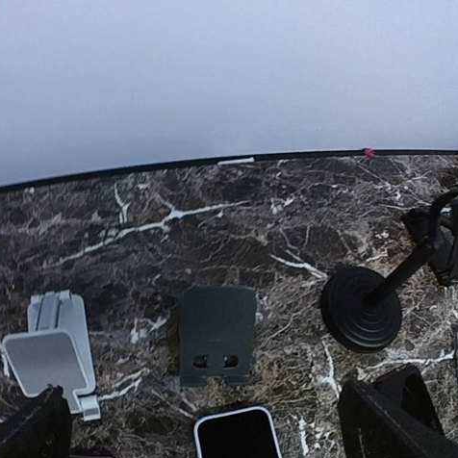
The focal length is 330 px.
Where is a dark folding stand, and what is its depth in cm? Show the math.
Pixel: (216, 332)
Edge pixels: (179, 336), (253, 336)
Apparent span = 253 - 179 = 74 px
Physical span ≈ 6.8 cm
Distance = focal length * physical span / apparent span = 330 * 6.8 / 74 = 30.3 cm
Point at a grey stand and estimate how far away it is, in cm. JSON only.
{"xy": [48, 351], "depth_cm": 24.3}
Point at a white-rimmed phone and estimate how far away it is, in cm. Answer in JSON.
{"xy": [236, 436], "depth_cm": 26.6}
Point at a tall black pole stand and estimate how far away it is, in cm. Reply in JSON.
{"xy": [361, 308], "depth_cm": 34.6}
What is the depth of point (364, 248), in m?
0.422
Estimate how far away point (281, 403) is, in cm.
29.7
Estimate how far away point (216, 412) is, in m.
0.289
